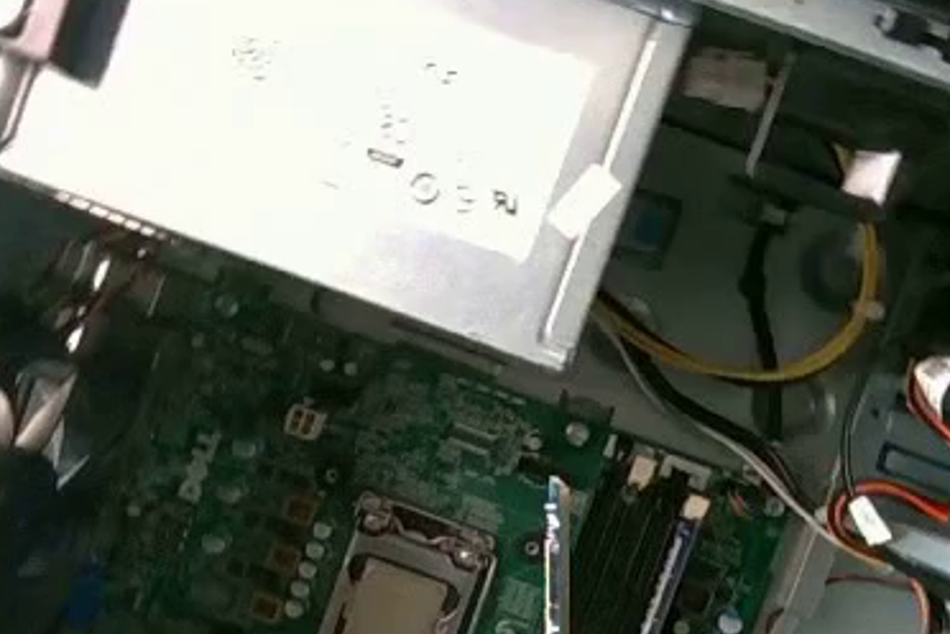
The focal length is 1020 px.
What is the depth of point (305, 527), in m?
0.359
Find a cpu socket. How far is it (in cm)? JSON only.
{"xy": [414, 568], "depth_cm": 35.4}
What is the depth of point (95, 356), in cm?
28.9
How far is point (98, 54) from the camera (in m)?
0.215
